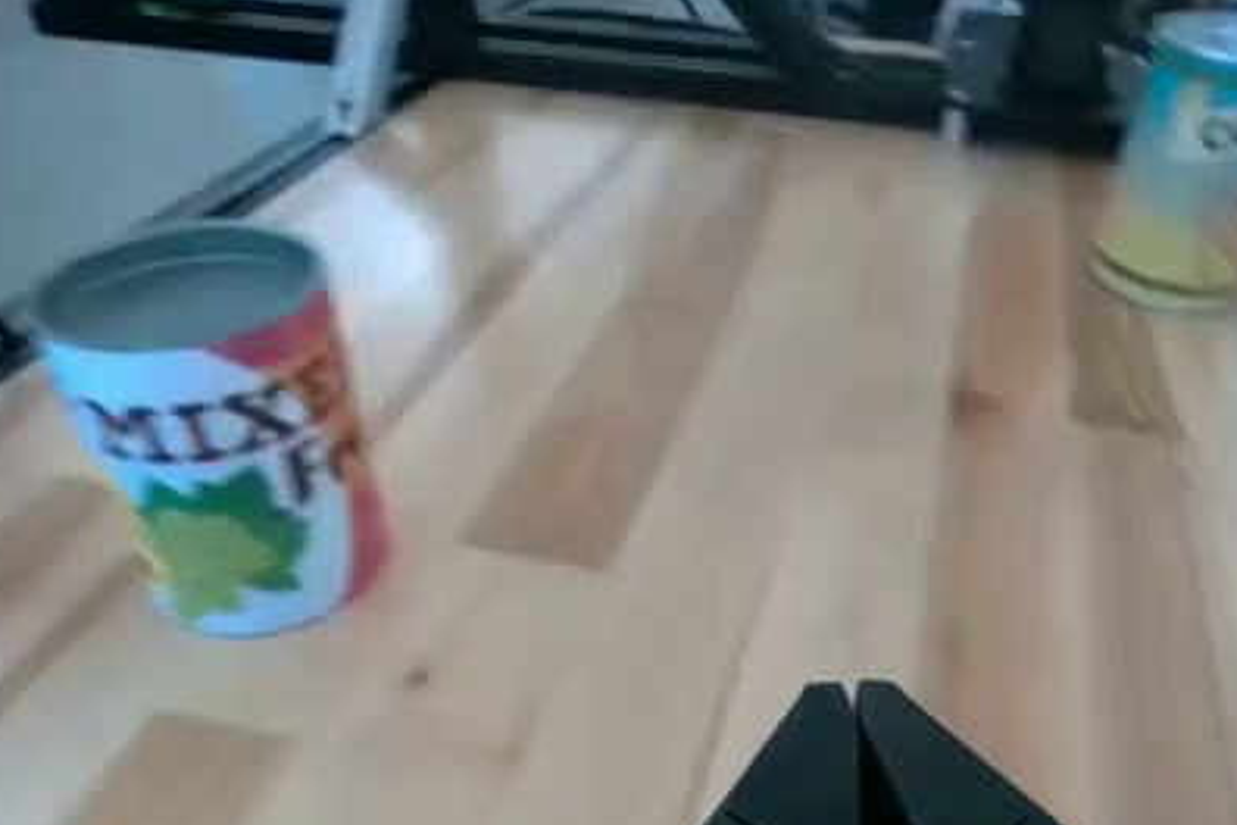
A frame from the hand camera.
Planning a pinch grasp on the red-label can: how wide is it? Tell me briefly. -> Around 56 mm, I'd say.
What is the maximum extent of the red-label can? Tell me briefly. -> About 101 mm.
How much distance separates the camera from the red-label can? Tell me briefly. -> Approximately 220 mm.
